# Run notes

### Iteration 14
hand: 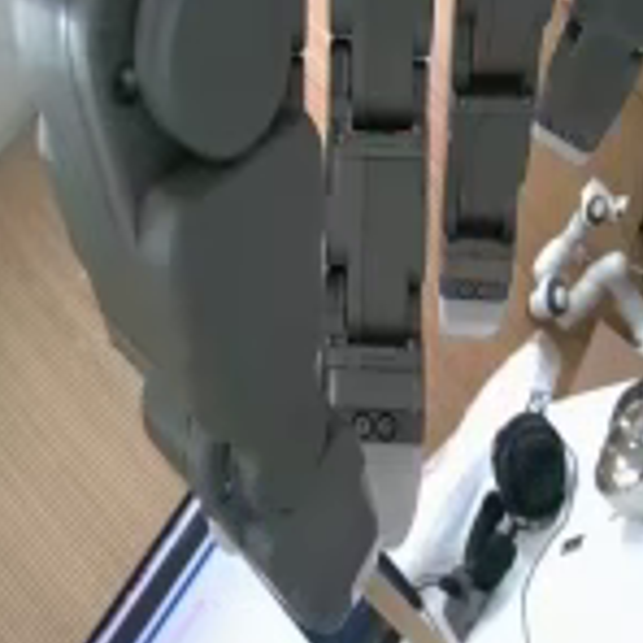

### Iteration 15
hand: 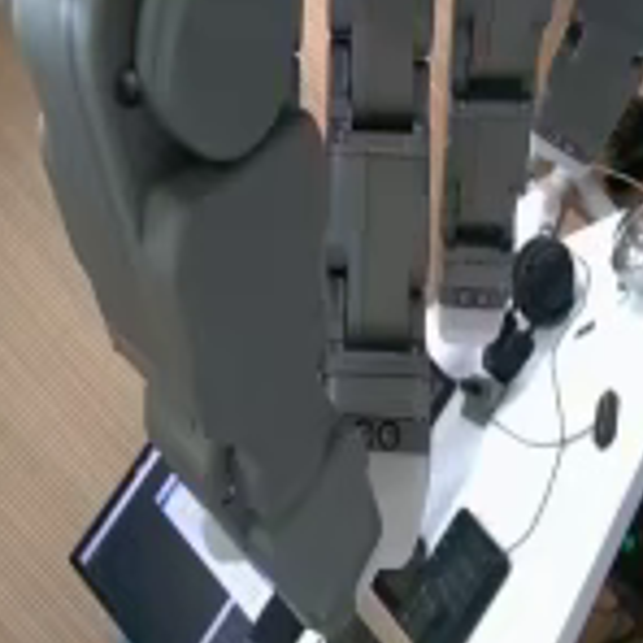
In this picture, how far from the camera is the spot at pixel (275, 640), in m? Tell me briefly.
The depth is 0.93 m.

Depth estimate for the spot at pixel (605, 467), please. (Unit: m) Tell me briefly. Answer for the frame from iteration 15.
Approximately 0.68 m.

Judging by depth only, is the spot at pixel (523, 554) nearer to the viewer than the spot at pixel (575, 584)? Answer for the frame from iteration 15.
No.

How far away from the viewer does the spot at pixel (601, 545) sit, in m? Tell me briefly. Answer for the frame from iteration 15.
The spot at pixel (601, 545) sits about 0.62 m away.

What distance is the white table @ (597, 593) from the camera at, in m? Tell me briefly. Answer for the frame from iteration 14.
0.67 m, roughly.

